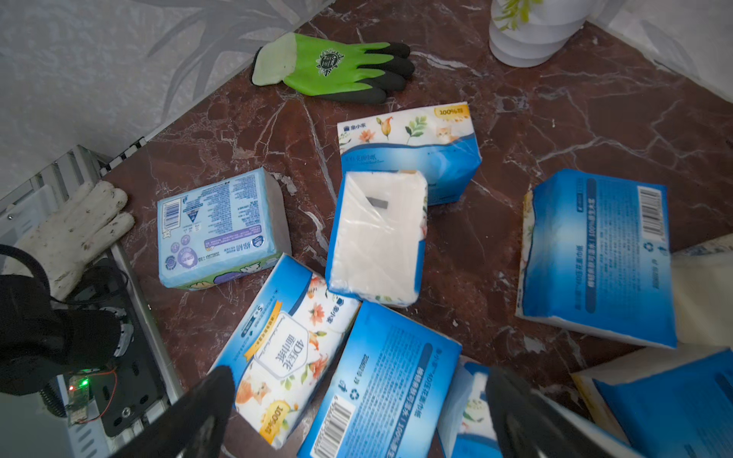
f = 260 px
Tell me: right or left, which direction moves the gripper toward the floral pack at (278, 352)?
left
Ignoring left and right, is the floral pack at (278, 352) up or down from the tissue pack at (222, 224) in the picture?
down
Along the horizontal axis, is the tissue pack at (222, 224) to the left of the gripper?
yep
